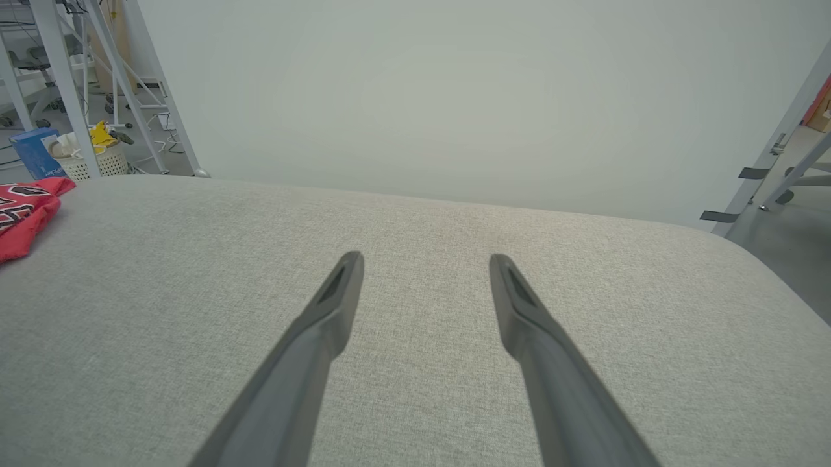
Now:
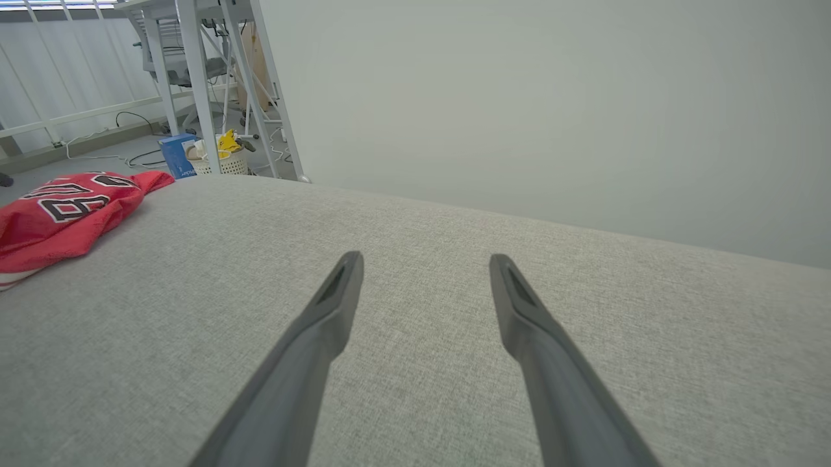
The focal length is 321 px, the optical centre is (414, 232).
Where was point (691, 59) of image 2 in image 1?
[490, 80]
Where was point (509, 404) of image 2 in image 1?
[360, 290]
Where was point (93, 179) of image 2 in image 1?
[10, 190]
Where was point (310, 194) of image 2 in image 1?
[220, 189]
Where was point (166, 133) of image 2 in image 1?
[9, 126]
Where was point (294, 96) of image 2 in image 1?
[184, 95]
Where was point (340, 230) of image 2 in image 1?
[252, 214]
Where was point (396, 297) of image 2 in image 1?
[298, 251]
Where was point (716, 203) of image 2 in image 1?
[518, 175]
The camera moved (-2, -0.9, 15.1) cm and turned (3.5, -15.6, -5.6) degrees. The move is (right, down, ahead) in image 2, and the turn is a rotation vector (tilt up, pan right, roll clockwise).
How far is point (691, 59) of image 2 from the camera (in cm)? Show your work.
Match in image 1: (490, 80)
Lens distortion: too large to triangulate
Estimated depth ≈ 35.4 cm
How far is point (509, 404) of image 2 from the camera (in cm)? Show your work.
Match in image 1: (360, 290)
Lens distortion: small
With the camera's turn undone = (360, 290) rotated by (-3.5, 15.6, 5.6) degrees = (441, 309)
Disparity in y = 309 - 404 = -95 px
Pixels from centre = 309 - 232 = 77 px
Depth = (focal length × move down - pixels from centre × move ahead) / disparity = (321 × (-0.9) - 77 × 15.1) / (-95) = (-288.9 - 1162.7) / (-95) = -1451.6 / (-95) = 15.3 cm
